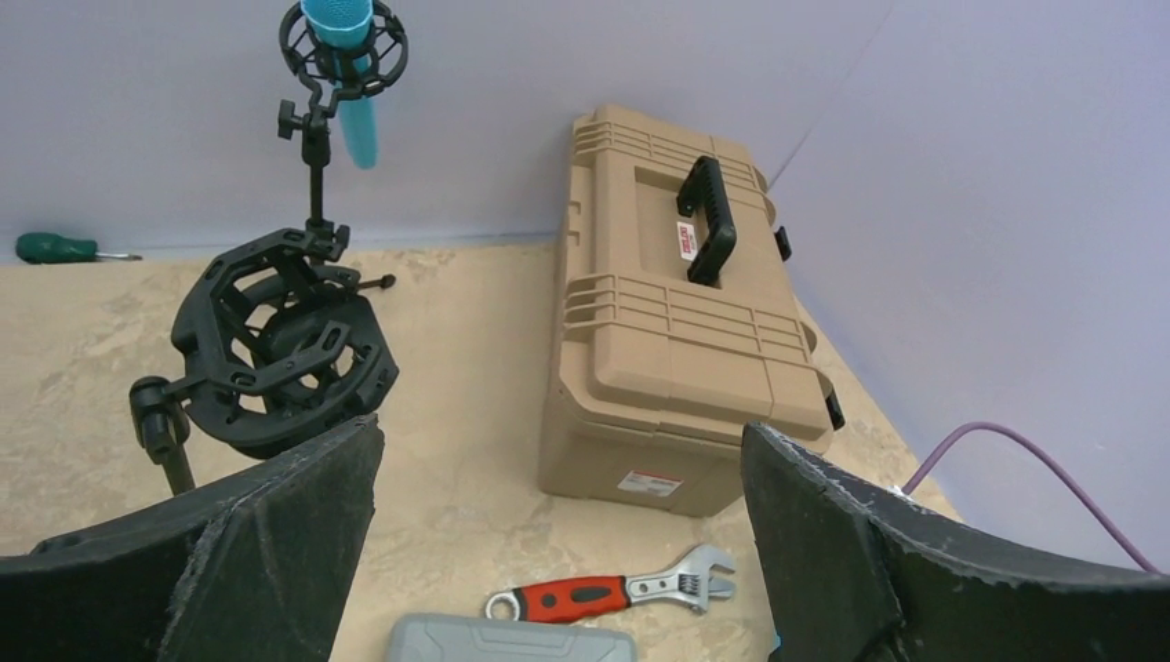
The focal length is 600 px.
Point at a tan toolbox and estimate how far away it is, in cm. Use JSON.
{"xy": [685, 341], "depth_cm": 48.7}
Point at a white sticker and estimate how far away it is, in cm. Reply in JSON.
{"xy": [647, 483], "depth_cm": 57.4}
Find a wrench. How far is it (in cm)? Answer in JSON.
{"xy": [562, 600], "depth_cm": 52.3}
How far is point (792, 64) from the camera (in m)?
0.81
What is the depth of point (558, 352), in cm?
49.2
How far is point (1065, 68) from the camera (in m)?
0.64
